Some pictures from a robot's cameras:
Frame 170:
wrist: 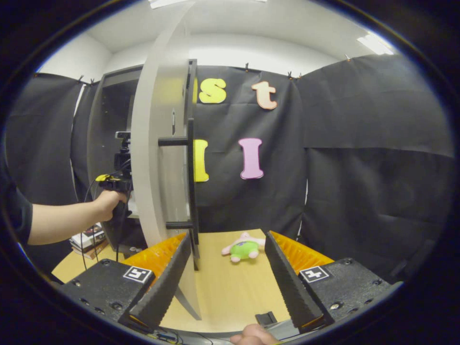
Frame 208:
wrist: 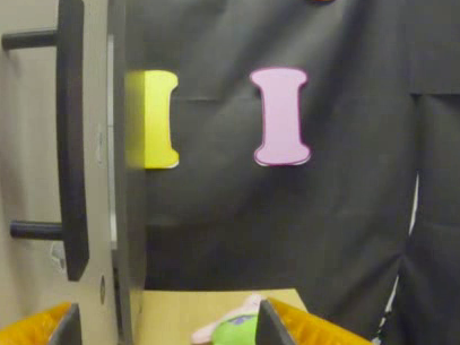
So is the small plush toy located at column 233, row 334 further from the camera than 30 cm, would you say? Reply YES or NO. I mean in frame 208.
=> YES
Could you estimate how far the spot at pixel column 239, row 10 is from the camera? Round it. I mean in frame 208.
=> 87 cm
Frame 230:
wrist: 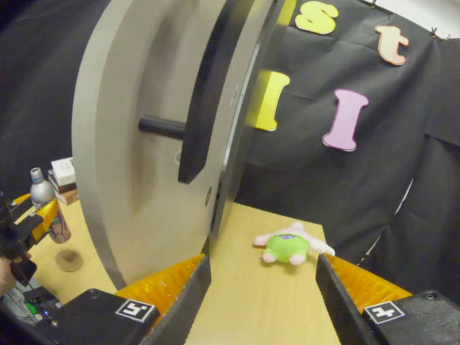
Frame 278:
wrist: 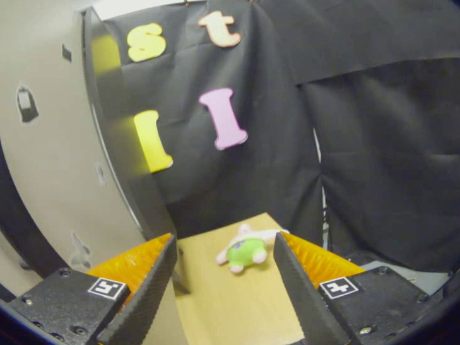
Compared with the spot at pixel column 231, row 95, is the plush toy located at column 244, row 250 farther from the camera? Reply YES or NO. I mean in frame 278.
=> NO
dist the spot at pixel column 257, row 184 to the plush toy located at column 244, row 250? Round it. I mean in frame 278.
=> 41 cm
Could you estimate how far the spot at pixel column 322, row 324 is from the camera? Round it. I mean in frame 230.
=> 35 cm
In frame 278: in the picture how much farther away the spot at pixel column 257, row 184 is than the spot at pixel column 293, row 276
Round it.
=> 81 cm
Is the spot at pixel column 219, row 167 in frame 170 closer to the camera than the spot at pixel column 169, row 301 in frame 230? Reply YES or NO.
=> NO
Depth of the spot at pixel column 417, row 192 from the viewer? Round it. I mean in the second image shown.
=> 94 cm
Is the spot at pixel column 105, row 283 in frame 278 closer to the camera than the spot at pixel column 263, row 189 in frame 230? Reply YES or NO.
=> YES
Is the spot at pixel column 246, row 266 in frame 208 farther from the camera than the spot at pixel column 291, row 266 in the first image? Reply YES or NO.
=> YES
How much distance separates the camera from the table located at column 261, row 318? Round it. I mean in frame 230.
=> 38 cm
